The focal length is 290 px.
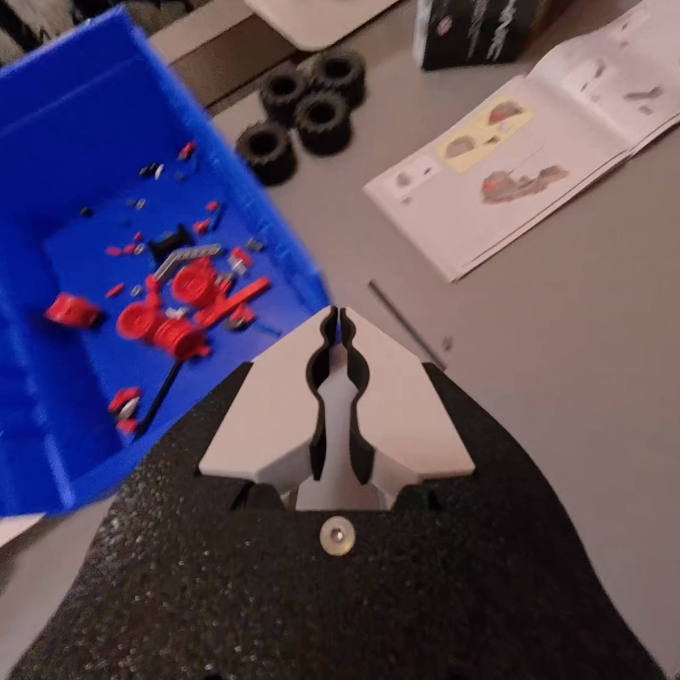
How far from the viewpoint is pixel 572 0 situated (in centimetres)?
30.1

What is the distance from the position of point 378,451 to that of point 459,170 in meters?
0.29

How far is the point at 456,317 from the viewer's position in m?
0.23

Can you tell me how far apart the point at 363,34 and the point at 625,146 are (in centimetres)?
29.8

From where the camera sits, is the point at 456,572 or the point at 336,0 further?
the point at 336,0

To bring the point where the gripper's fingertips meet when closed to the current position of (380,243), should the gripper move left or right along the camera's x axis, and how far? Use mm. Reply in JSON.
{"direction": "right", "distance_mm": 37}

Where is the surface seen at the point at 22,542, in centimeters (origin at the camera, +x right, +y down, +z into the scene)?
(-24.6, 15.8, 22.2)

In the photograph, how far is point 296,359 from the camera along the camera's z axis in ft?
0.32

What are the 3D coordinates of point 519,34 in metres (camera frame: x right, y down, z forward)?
(0.170, -0.290, 0.271)

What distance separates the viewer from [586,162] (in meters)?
0.24

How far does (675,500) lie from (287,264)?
301 mm

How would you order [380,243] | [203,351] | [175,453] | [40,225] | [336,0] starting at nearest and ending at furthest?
1. [175,453]
2. [203,351]
3. [380,243]
4. [40,225]
5. [336,0]

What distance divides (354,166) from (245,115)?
0.14m

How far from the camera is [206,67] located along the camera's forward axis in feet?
1.11

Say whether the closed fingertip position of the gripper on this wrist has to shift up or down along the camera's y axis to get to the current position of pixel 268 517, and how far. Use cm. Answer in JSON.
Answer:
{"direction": "down", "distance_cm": 4.7}

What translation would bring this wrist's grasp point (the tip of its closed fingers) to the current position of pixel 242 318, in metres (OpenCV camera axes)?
(-0.082, -0.003, 0.089)

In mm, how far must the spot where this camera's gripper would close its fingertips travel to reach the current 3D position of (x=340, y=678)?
130

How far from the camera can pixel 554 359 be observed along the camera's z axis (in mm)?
218

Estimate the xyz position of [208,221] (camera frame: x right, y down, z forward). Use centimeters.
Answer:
(-12.6, -11.3, 27.3)

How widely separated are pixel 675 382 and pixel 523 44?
33.7 centimetres

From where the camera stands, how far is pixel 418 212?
26.1 cm

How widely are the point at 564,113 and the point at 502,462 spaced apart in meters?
0.34

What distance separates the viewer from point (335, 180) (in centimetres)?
28.0

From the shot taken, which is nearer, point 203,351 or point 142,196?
point 203,351

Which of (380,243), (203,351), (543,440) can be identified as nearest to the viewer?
(543,440)

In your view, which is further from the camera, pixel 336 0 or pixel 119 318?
pixel 336 0

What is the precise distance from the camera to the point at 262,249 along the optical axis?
0.866 ft
